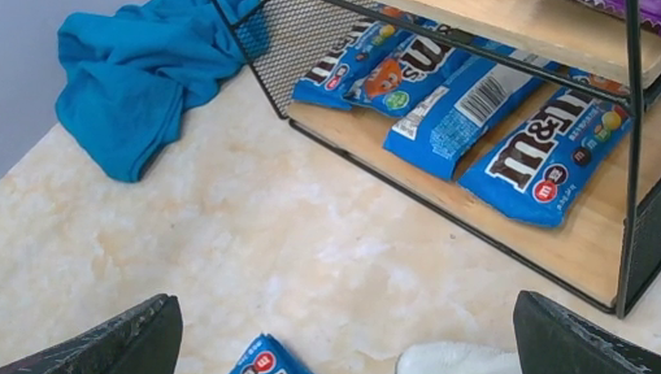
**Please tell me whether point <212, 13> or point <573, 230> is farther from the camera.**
point <212, 13>

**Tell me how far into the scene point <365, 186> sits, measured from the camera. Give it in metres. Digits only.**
0.400

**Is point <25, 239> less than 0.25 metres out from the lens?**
no

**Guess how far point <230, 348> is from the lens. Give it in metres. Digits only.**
0.362

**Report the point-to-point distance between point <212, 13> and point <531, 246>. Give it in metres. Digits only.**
0.381

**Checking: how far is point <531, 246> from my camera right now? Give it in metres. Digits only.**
0.310

